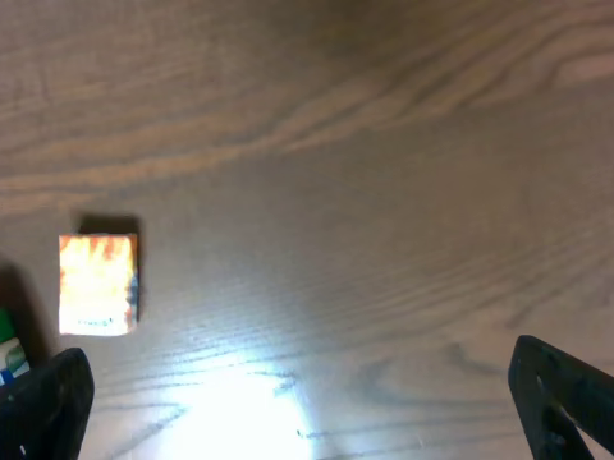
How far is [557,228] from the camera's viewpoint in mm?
335

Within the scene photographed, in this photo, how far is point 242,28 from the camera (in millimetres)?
320

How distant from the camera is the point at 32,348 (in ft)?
1.068

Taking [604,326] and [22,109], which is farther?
[604,326]

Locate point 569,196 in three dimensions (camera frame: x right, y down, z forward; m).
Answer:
(0.208, -0.027, 0.334)

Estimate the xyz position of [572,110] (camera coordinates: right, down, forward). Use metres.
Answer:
(0.209, -0.094, 0.332)

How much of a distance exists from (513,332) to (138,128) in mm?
339

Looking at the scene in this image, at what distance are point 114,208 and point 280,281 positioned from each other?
0.472ft

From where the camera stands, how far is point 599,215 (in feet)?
1.101

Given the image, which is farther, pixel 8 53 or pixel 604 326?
pixel 604 326

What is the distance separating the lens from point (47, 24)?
12.40 inches

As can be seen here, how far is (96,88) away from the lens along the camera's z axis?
1.044 ft

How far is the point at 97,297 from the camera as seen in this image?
0.970 feet

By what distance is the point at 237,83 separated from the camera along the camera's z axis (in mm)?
322

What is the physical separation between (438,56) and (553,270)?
19.2 centimetres

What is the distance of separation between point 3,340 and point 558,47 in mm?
473
